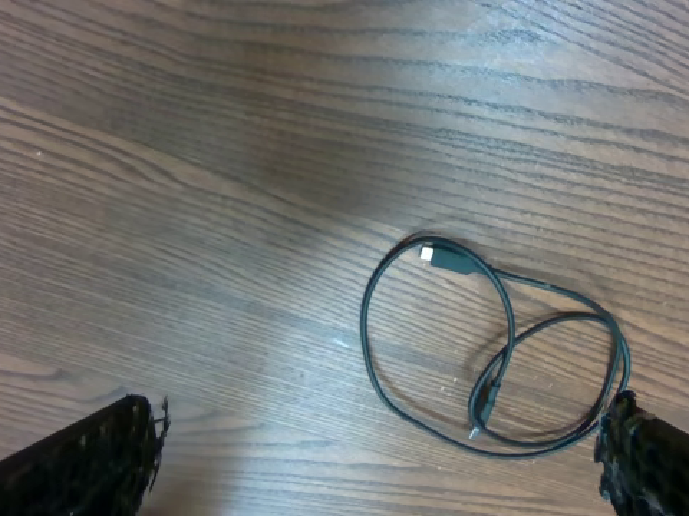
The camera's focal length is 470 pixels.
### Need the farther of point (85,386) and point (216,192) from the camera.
point (85,386)

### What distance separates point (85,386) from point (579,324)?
322mm

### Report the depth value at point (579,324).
281mm

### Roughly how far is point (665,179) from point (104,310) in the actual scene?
336mm

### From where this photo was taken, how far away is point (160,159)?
256mm

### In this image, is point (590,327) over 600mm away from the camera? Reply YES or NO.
NO

